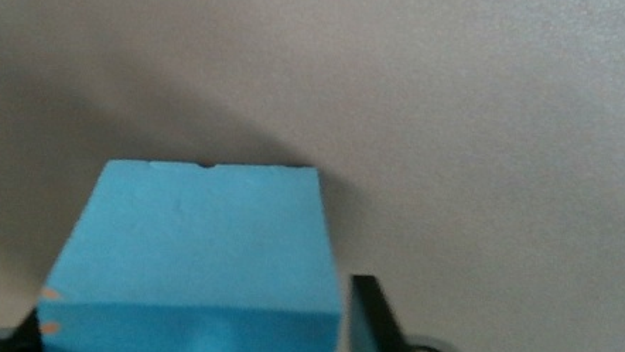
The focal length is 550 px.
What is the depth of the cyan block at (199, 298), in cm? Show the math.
Real size ≈ 5.7 cm
Opposite edges: (41, 298), (338, 298)
Size in pixels = 338 − 41 = 297 px
Depth = focal length × real size / size in pixels = 550 × 5.7 / 297 = 10.6 cm
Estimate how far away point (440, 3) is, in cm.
14.0
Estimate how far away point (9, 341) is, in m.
0.12
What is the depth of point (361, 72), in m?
0.15
